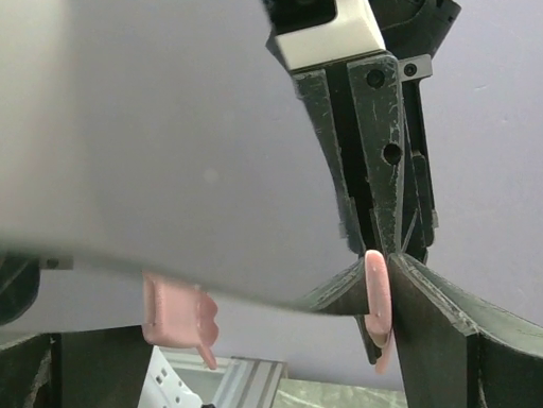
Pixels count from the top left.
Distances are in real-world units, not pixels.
The segment joining the point at column 77, row 361 and the point at column 362, row 146 has a length of 14.2 centimetres.
The camera sees the point at column 372, row 105 at a depth of 19.4 centimetres.
In this image, the depth of the point at column 483, row 43 is roughly 54.6 centimetres.
A string stretched from the point at column 483, row 43 to the point at column 372, row 105 would measure 44.1 centimetres.
Seen from the camera, of the point at column 321, row 392 and the point at column 362, row 146 the further one is the point at column 321, row 392.
